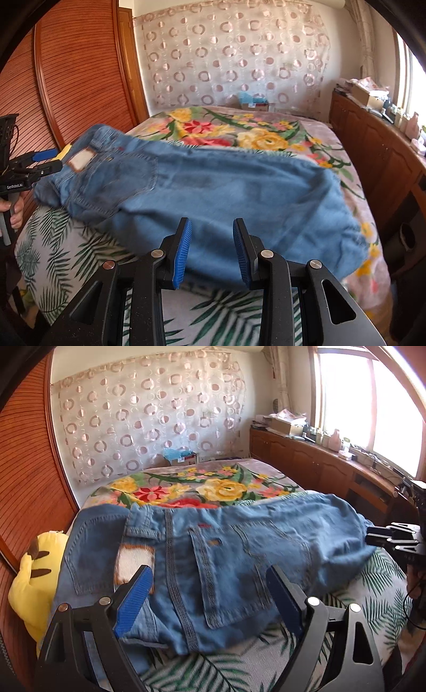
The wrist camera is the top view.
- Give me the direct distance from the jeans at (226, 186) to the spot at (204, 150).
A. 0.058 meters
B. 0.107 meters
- B.
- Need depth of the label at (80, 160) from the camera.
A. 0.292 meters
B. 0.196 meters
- A.
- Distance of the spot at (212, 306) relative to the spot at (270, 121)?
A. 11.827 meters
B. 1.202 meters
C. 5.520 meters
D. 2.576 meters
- B.
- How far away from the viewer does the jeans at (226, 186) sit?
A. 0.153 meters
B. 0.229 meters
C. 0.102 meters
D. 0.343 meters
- B.
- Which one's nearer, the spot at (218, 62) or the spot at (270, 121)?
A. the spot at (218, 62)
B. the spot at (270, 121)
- B.
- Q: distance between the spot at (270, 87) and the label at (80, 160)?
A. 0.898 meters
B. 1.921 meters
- B.
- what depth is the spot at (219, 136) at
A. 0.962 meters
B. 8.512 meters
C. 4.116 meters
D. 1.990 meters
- A.
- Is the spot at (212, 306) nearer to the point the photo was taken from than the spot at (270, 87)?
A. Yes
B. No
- A.
